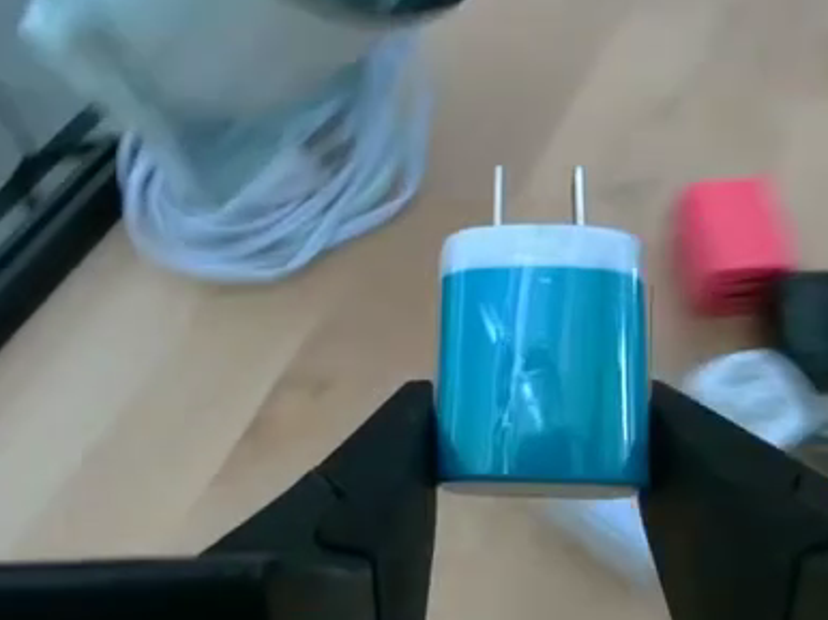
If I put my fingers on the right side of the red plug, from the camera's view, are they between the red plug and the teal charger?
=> no
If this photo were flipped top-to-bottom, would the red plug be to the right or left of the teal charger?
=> right
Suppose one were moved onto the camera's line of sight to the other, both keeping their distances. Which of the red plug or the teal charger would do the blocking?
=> the teal charger
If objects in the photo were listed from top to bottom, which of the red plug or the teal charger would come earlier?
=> the red plug
